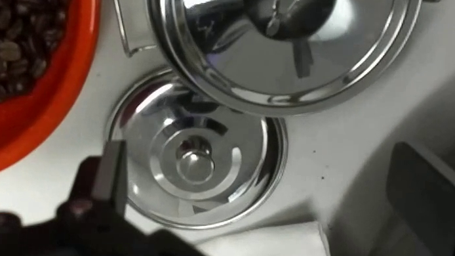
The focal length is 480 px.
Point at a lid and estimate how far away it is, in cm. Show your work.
Pixel: (206, 150)
Edge pixels: (111, 122), (268, 193)
Span in the image = sqrt((268 - 111)^2 + (193 - 122)^2) = 172 px
Physical span ≈ 8.6 cm
Distance from the camera = focal length * physical span / span in the image = 480 * 8.6 / 172 = 24.0 cm
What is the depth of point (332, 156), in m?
0.240
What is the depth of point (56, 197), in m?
0.256
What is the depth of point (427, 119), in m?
0.232
